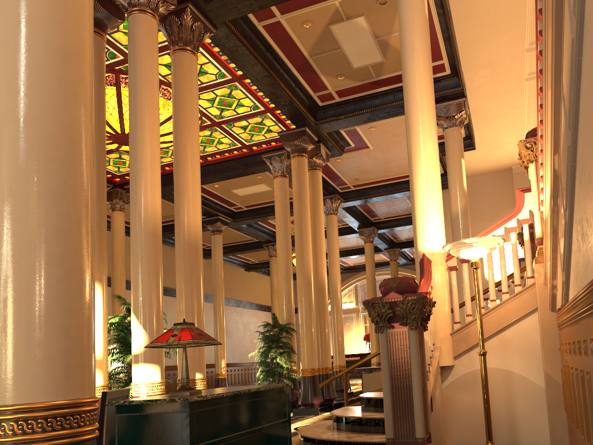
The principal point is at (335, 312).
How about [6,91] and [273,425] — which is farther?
[273,425]

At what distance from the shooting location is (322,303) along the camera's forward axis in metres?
11.0

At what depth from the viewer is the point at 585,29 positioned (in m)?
2.29

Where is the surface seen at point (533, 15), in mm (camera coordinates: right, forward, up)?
(3102, 8077, 4760)

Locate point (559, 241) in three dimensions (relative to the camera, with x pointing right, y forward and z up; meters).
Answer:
(1.73, 3.92, 0.55)

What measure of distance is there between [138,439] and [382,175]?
12697 millimetres

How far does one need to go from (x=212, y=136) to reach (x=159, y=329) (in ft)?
22.5

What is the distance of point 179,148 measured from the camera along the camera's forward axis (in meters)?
6.70

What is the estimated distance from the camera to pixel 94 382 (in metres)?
1.82

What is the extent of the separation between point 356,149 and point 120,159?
5.69 meters

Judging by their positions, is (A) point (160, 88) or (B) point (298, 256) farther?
(B) point (298, 256)

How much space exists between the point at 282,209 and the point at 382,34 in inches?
176

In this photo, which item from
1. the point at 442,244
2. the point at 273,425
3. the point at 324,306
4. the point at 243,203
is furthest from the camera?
the point at 243,203

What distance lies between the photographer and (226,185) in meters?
14.2

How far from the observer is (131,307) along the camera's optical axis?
18.9ft

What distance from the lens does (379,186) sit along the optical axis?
15.1 meters

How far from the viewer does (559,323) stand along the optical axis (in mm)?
4672

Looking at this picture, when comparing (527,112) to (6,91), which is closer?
(6,91)

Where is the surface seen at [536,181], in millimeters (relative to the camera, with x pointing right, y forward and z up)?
(2038, 5168, 1340)

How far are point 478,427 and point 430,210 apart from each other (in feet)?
7.85

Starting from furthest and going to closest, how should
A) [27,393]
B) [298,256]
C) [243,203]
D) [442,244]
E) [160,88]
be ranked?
[243,203], [298,256], [160,88], [442,244], [27,393]

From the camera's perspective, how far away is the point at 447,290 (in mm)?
5473

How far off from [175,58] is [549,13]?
18.0ft
